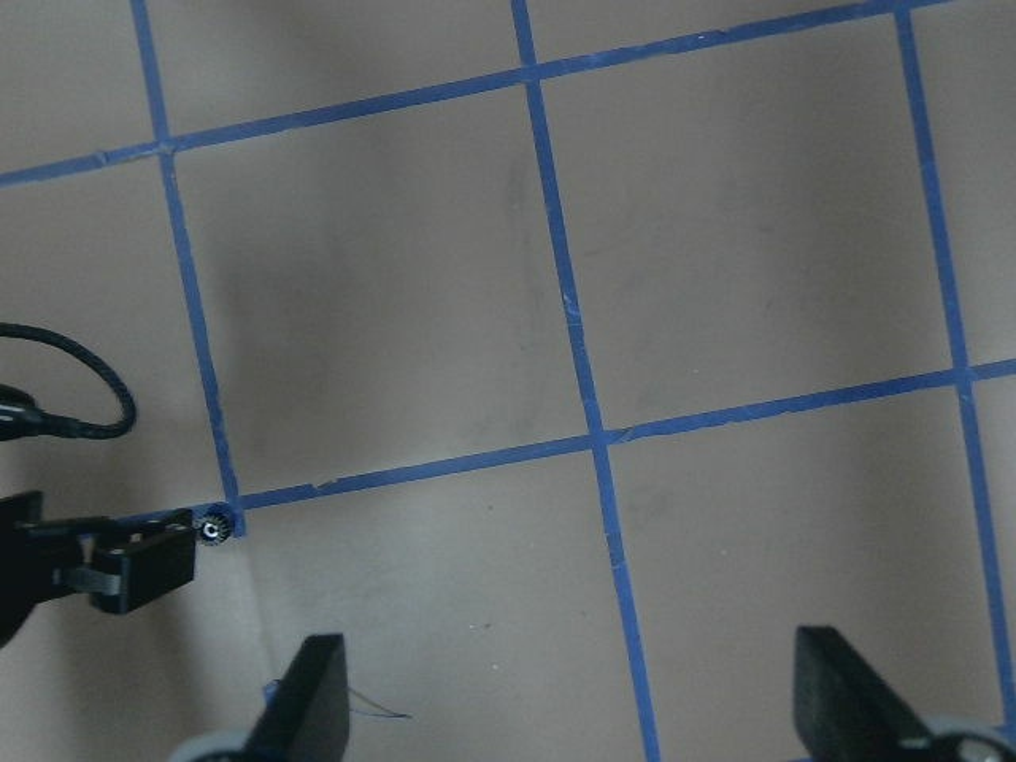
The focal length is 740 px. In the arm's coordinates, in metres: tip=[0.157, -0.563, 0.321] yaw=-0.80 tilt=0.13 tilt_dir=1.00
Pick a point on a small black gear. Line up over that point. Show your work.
Small black gear: pixel (213, 527)
Going straight down, the gripper lands at: (546, 474)
Offset right in the image ~ -0.220 m
Offset up in the image ~ -0.030 m
Image right, in the arm's axes = (cos(yaw), sin(yaw)) = (cos(-0.80), sin(-0.80)) = (0.697, -0.717)
Image up, in the arm's axes = (-sin(yaw), cos(yaw)) = (0.717, 0.697)
Move = offset right * image right + offset up * image up = -0.220 * (0.697, -0.717) + (-0.030) * (0.717, 0.697) = (-0.175, 0.137) m
New position = tip + move = (0.157, -0.563) + (-0.175, 0.137) = (-0.018, -0.426) m
Distance to move = sqrt((-0.175)**2 + 0.137**2) = 0.222 m
Already lined up (within 0.02 m)? 0.222 >= 0.02, so no
